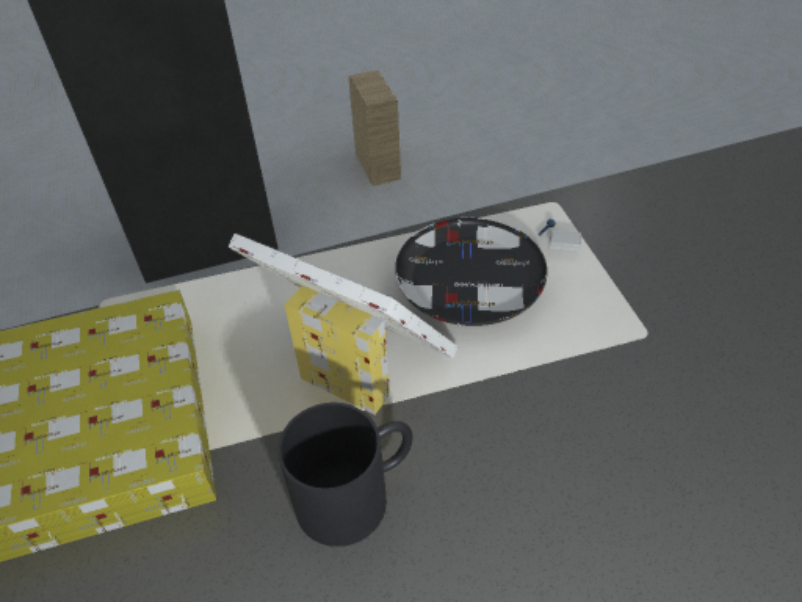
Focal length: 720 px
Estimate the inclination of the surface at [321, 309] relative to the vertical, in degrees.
Around 89 deg.
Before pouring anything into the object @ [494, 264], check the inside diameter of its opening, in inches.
Around 7 inches.
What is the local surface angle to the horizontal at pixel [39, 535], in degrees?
Around 90 deg.
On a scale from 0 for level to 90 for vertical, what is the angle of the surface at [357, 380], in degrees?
Around 90 deg.
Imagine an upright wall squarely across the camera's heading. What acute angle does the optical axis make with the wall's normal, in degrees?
Around 47 deg.
